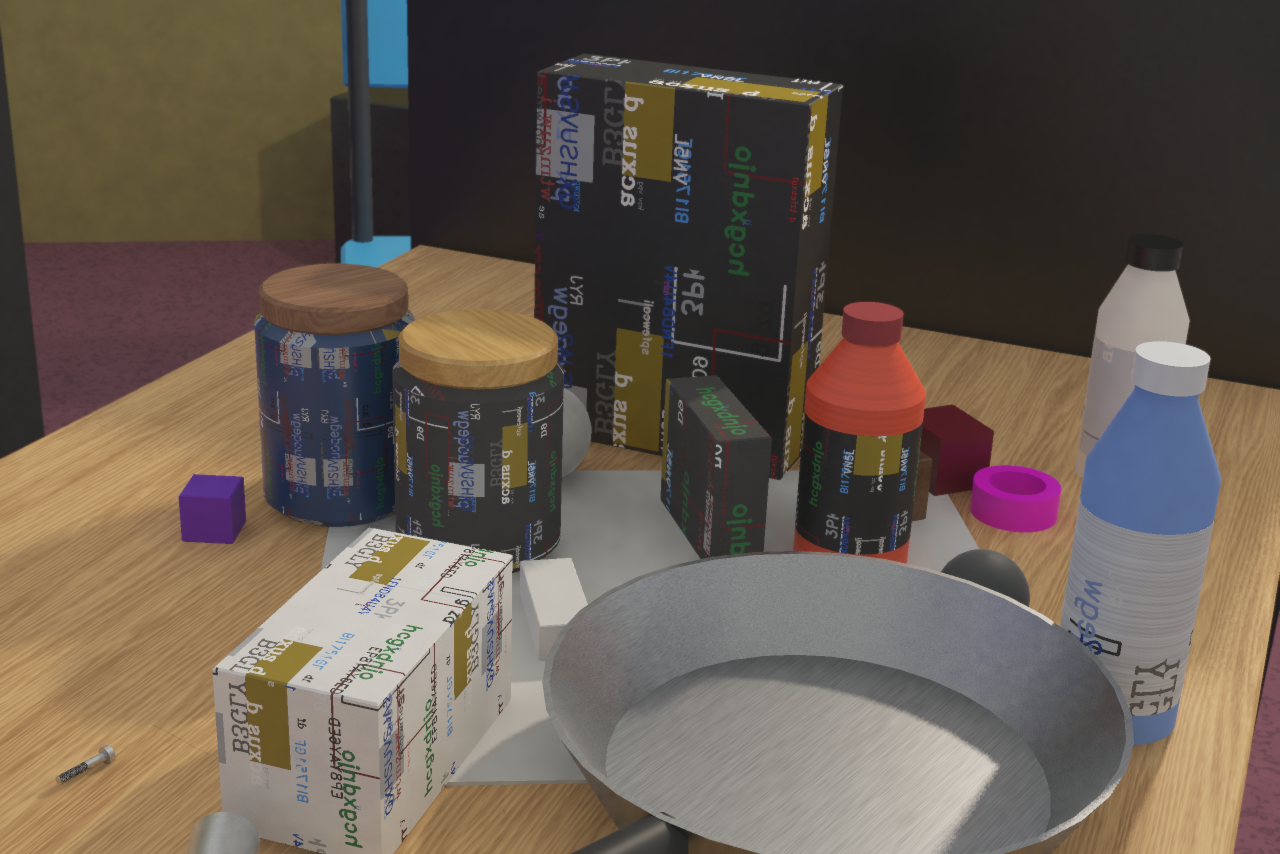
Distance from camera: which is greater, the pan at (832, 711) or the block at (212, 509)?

the block

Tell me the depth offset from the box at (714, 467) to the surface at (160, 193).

291.5 cm

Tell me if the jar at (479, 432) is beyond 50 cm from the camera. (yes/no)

yes

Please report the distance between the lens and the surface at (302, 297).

87.9 cm

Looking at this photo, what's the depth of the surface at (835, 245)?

126.0 cm

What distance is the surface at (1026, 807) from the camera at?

69.6 cm

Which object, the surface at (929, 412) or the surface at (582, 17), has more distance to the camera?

the surface at (582, 17)

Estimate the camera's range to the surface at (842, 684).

77.9 cm

